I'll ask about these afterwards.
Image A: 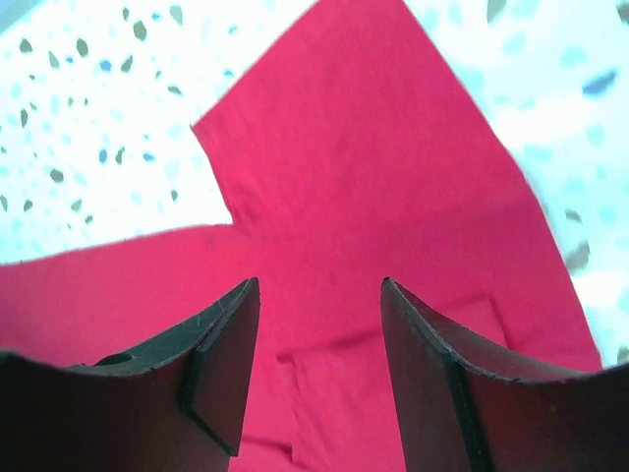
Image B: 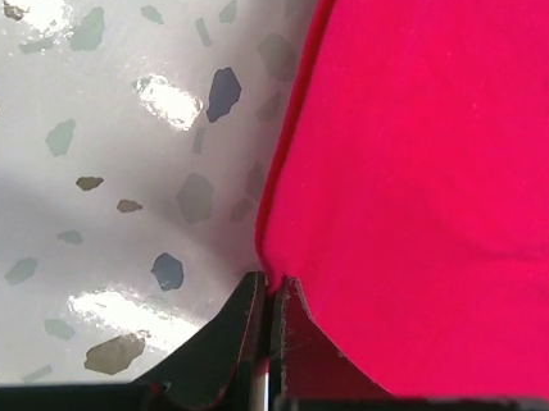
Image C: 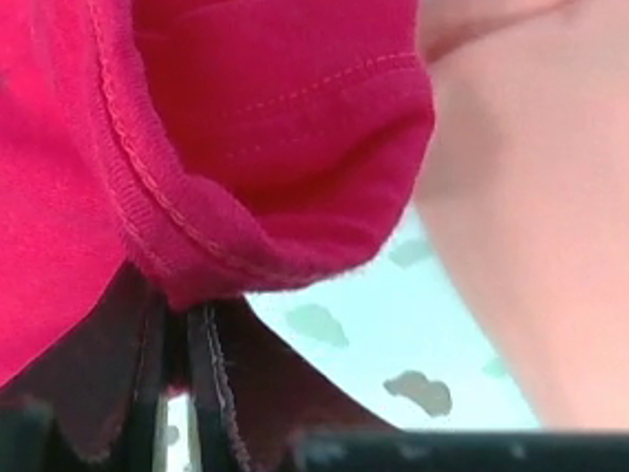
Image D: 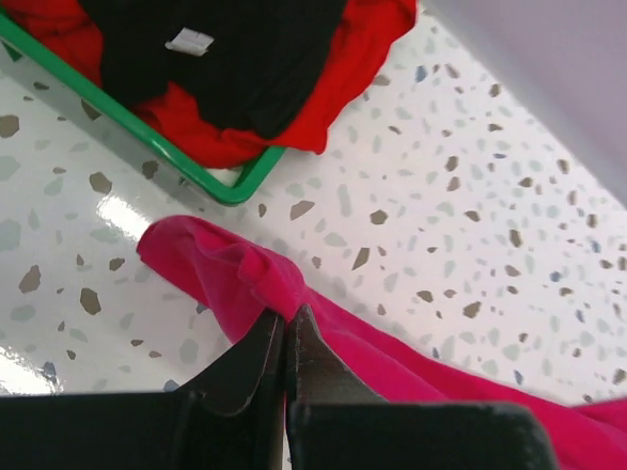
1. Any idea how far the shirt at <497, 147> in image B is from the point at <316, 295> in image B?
12.5 centimeters
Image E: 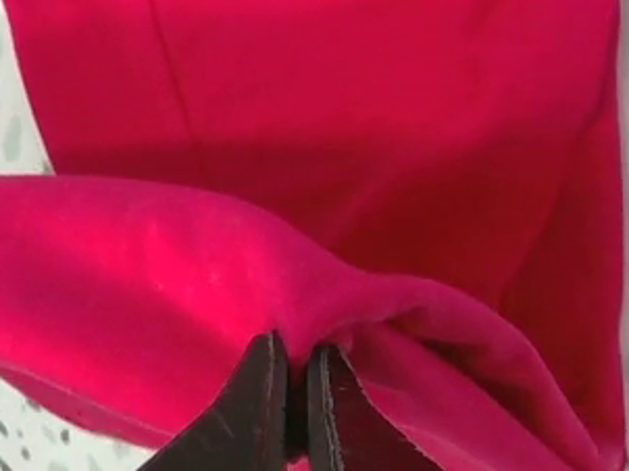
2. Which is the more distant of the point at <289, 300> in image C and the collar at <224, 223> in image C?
The point at <289, 300> in image C
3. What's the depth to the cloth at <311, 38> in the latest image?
26.9 centimeters
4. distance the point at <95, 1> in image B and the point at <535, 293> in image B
27.9 centimeters
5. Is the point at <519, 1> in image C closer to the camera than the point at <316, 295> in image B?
Yes
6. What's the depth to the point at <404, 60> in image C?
18.1 centimeters
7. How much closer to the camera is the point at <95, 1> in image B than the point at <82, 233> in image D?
14.3 centimeters
